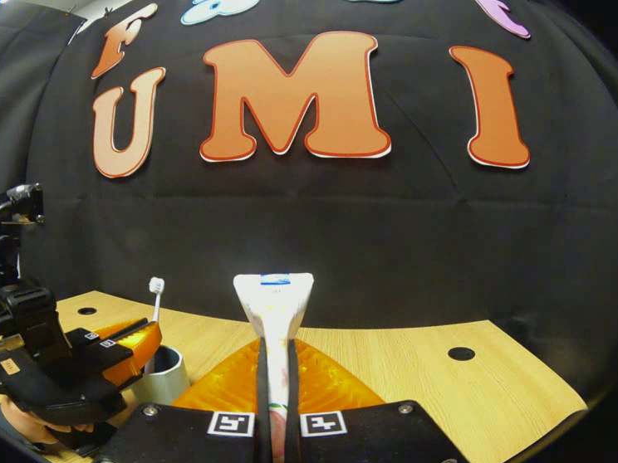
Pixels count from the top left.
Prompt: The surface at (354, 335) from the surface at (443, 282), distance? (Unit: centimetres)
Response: 21.3 cm

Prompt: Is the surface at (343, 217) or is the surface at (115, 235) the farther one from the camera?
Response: The surface at (115, 235)

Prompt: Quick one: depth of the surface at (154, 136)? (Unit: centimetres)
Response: 47.8 cm

